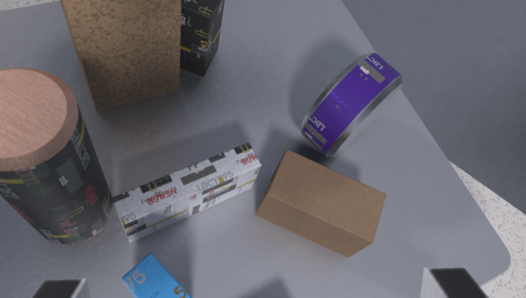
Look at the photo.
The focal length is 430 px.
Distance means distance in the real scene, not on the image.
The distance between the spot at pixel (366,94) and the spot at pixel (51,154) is 20 cm.
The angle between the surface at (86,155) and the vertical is 0 degrees.
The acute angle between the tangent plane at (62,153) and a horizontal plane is 89 degrees.
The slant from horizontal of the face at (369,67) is 3 degrees.
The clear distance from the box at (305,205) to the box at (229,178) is 1 cm.
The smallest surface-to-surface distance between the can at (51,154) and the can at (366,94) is 15 cm.
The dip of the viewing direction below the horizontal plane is 61 degrees.
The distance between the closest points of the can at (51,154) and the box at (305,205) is 10 cm.
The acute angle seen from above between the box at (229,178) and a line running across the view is 29 degrees.
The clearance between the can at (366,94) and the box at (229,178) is 5 cm.
